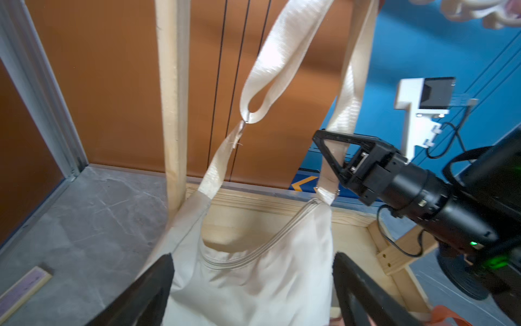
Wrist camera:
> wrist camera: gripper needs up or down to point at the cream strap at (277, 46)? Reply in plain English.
Looks like up.
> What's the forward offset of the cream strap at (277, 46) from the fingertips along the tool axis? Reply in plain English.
Close to 0.134m.
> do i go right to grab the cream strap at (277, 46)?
yes
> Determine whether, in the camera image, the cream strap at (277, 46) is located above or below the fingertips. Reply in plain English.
In the camera image, the cream strap at (277, 46) is above the fingertips.
